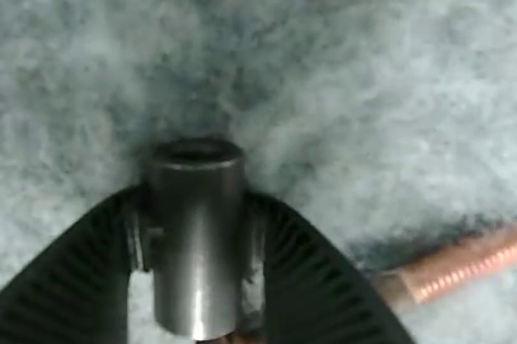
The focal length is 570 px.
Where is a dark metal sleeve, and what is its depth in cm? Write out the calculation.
Pixel: (196, 192)
Opposite edges: (151, 239), (241, 239)
Apparent span = 241 − 151 = 90 px
Physical span ≈ 1.7 cm
Depth = focal length × physical span ÷ apparent span = 570 × 1.7 ÷ 90 = 10.8 cm
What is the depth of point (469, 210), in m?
0.12
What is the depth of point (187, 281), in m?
0.11
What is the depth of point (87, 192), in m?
0.11
